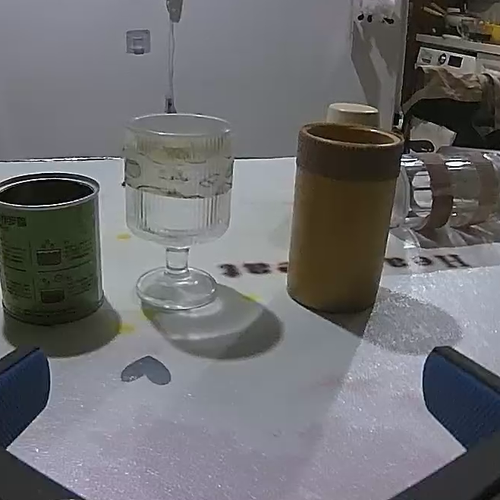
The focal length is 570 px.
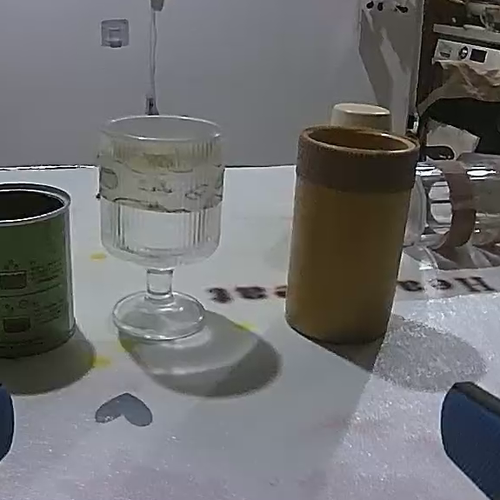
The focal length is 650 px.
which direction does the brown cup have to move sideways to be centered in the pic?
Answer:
left
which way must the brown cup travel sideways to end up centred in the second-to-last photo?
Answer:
left
